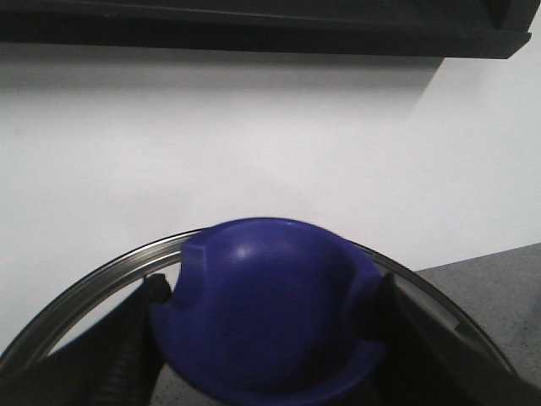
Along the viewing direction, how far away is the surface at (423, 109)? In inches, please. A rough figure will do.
17 inches
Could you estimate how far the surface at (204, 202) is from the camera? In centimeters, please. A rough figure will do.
38 centimeters
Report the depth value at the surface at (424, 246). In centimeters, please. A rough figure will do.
55 centimeters
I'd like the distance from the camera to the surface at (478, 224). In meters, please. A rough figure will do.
0.57 meters
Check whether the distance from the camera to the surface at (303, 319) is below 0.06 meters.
nope
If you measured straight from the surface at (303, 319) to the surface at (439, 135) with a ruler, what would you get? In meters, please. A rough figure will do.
0.40 meters
